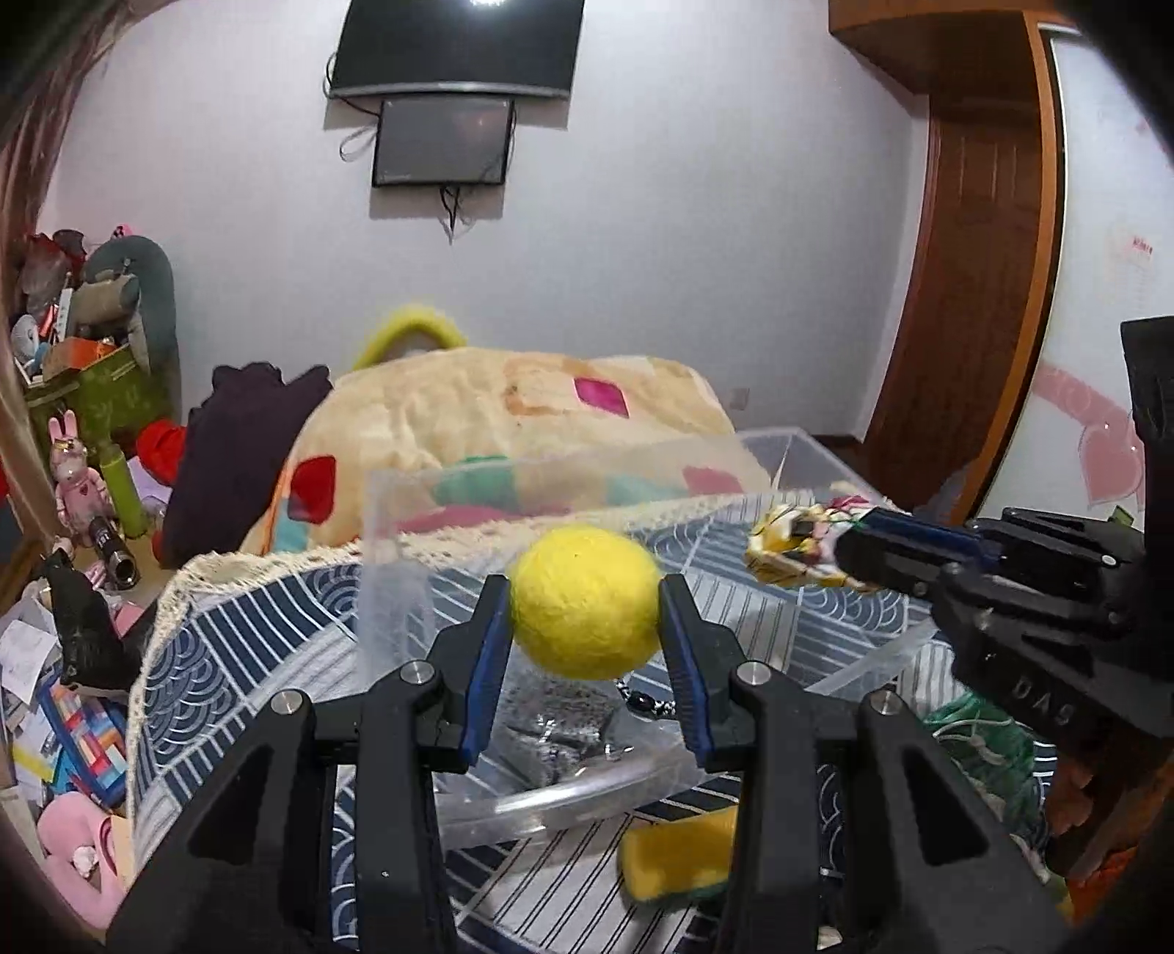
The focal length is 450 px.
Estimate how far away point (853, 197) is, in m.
1.44
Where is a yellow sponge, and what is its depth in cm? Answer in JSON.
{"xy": [682, 853], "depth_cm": 10.3}
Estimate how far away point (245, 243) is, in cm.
97.1
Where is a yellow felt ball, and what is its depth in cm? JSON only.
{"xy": [585, 584], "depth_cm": 10.7}
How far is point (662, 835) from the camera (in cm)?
11.0
